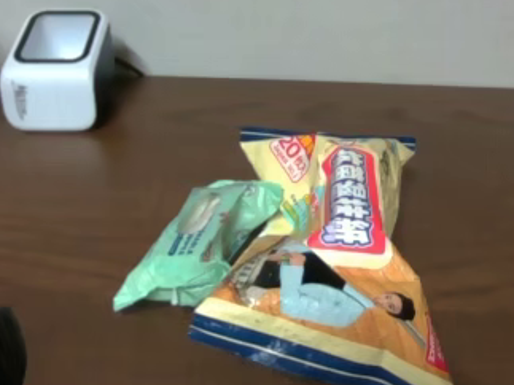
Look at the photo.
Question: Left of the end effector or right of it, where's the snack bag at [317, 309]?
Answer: Right.

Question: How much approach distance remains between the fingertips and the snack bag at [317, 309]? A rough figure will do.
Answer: 14 centimeters.

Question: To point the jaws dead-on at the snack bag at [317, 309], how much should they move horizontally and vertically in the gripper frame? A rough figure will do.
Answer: Right by 2 centimeters; down by 11 centimeters.

